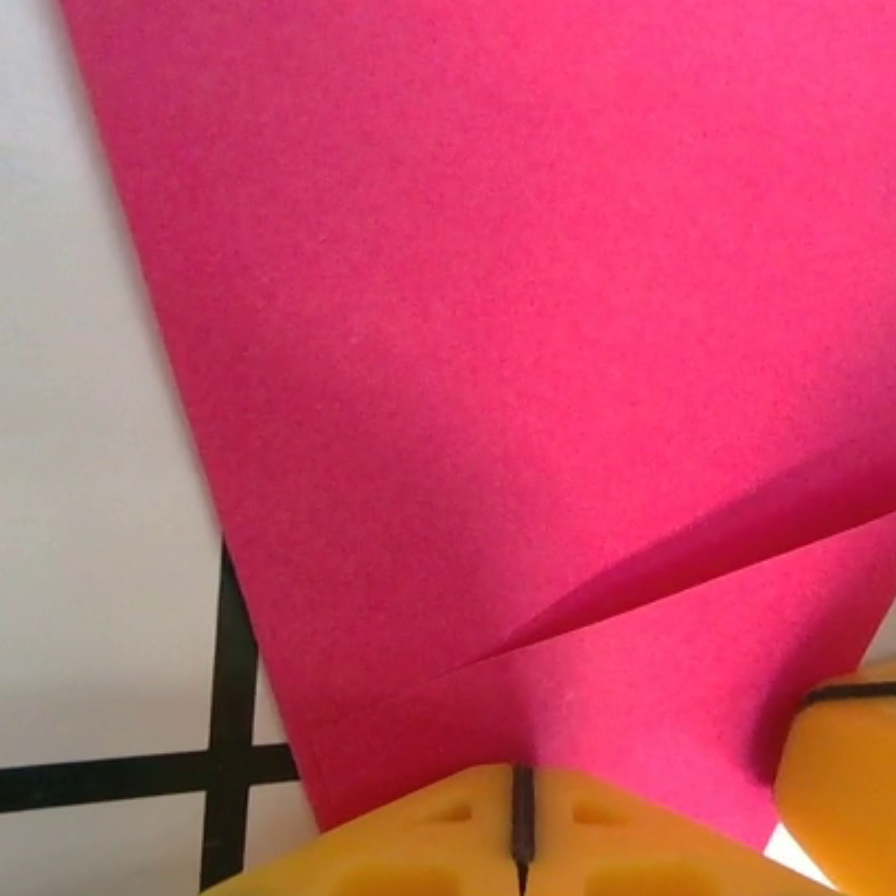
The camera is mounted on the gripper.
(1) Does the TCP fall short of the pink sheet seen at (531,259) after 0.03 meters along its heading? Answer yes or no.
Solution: No.
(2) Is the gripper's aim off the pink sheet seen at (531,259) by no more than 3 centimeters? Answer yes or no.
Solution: No.
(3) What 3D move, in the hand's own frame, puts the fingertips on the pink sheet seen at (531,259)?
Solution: Right by 0.001 meters, up by 0.055 meters and forward by 0.019 meters.
